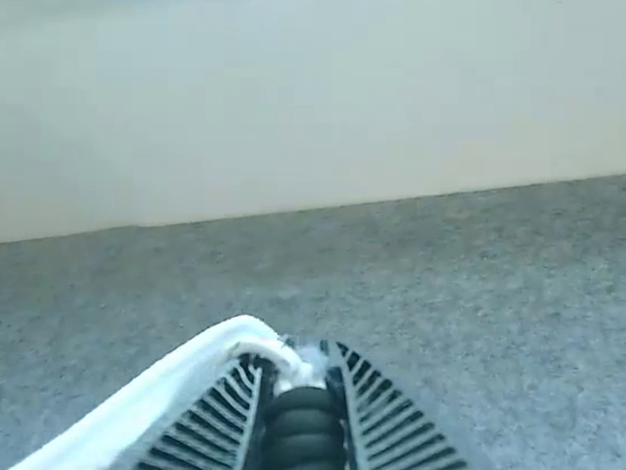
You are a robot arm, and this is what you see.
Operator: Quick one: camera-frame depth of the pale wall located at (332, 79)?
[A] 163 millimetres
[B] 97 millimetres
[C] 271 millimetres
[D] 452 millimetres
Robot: [D]
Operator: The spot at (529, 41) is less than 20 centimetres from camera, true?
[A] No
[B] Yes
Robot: [A]
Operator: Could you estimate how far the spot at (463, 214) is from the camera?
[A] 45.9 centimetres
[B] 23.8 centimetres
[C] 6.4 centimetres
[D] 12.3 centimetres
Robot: [A]
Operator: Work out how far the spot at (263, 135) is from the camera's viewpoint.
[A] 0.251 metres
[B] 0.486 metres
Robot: [B]
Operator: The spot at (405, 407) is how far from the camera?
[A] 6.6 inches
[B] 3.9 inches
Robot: [B]
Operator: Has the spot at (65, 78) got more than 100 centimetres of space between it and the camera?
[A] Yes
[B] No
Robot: [B]
